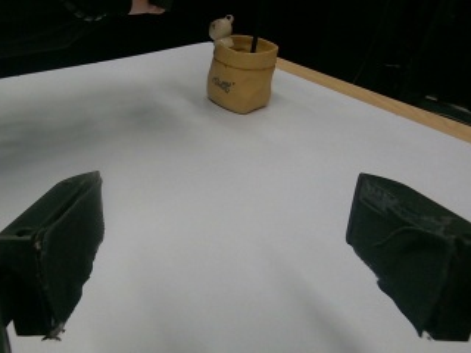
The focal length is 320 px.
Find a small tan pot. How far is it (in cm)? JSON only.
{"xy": [242, 72], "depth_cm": 37.2}
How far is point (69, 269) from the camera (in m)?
0.078
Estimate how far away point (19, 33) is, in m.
0.285
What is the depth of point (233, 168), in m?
0.311
